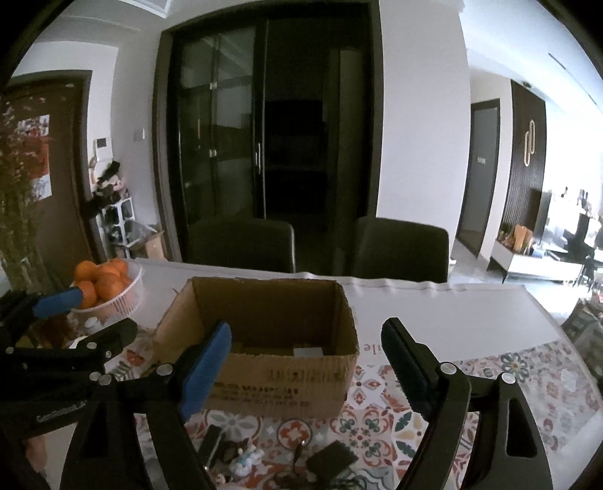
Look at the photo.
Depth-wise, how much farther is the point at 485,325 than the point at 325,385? 20.2 cm
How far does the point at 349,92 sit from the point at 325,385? 162.5 cm
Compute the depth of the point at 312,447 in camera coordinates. 23.5 cm
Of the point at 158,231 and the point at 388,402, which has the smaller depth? The point at 388,402
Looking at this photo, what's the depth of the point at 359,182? 150.6 cm
